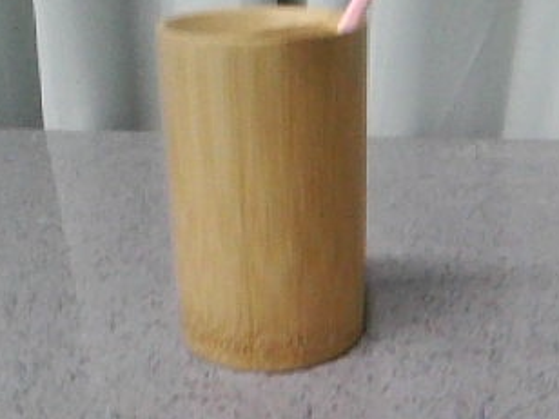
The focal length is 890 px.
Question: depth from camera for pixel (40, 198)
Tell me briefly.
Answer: The camera is separated from pixel (40, 198) by 56 centimeters.

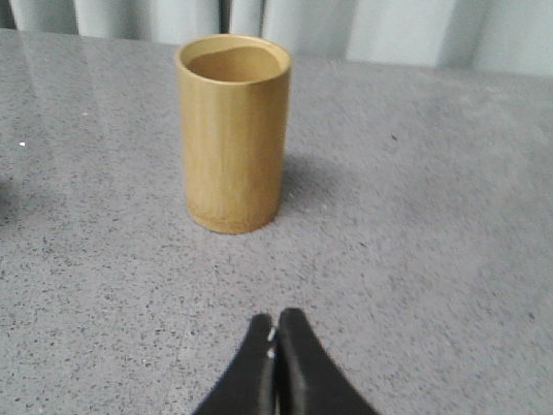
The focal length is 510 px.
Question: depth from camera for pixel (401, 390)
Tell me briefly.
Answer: The camera is separated from pixel (401, 390) by 31 centimeters.

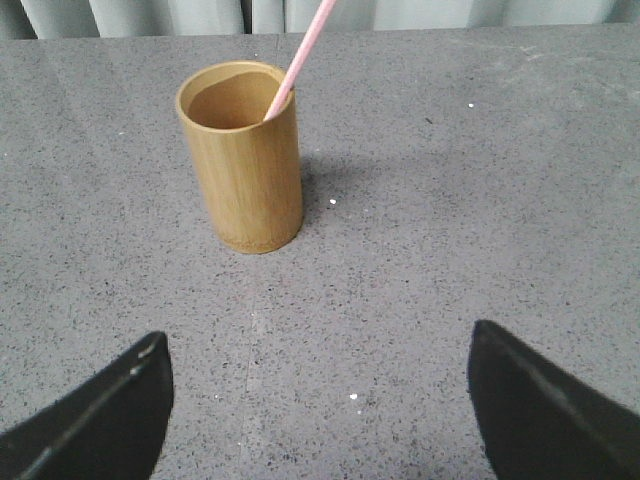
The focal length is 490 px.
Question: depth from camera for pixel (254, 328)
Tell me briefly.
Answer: The camera is separated from pixel (254, 328) by 36 centimeters.

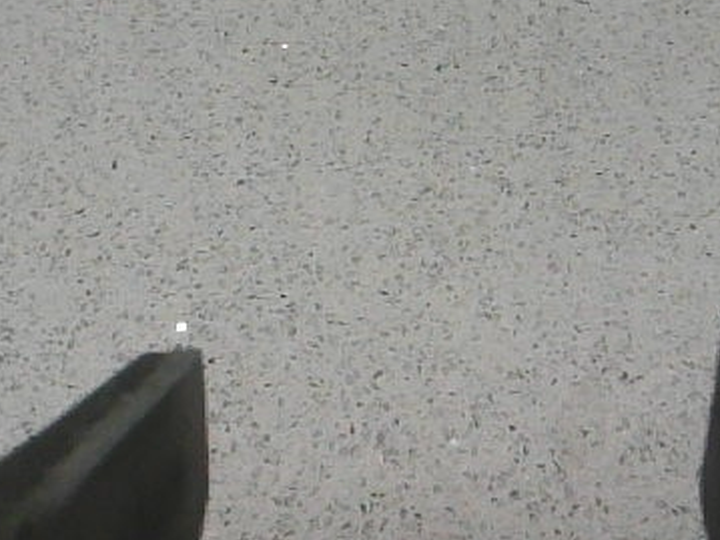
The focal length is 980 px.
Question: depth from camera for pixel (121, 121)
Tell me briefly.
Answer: The camera is separated from pixel (121, 121) by 38 centimeters.

